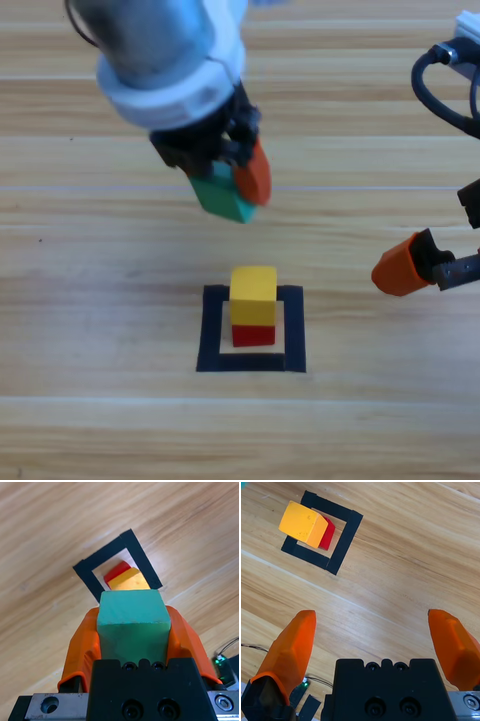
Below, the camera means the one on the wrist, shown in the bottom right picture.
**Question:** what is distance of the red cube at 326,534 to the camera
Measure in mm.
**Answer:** 282 millimetres

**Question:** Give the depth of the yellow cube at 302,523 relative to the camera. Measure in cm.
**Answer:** 23.5 centimetres

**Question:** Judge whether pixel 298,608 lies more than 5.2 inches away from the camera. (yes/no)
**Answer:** Yes

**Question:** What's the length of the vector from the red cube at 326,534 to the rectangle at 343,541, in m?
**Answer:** 0.036 metres

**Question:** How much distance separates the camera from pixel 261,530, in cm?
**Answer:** 32.7 centimetres

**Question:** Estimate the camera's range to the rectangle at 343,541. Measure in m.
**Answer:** 0.311 metres

